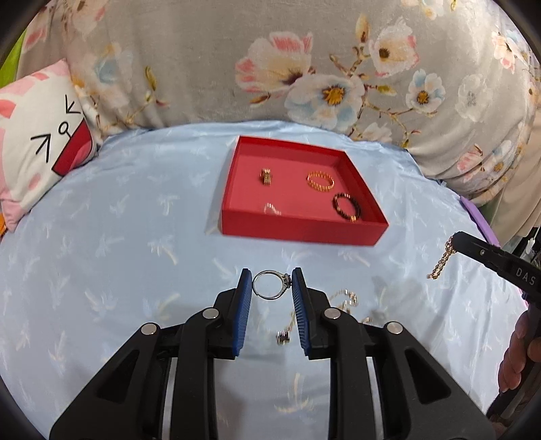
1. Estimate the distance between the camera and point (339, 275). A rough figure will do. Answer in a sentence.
Looking through the camera, point (339, 275) is about 260 millimetres away.
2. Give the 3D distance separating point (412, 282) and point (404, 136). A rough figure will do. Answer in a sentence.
The vector from point (412, 282) to point (404, 136) has a length of 552 millimetres.
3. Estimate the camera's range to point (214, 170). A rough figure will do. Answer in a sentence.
The image puts point (214, 170) at a depth of 395 millimetres.
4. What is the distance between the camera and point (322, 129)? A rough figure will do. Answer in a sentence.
The distance between the lens and point (322, 129) is 573 millimetres.
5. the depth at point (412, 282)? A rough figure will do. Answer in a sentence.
From where the picture was taken, point (412, 282) is about 264 millimetres away.
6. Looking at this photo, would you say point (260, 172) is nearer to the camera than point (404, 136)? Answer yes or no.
yes
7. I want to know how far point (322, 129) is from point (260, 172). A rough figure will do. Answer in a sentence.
Measured in 3D, the distance from point (322, 129) to point (260, 172) is 298 millimetres.
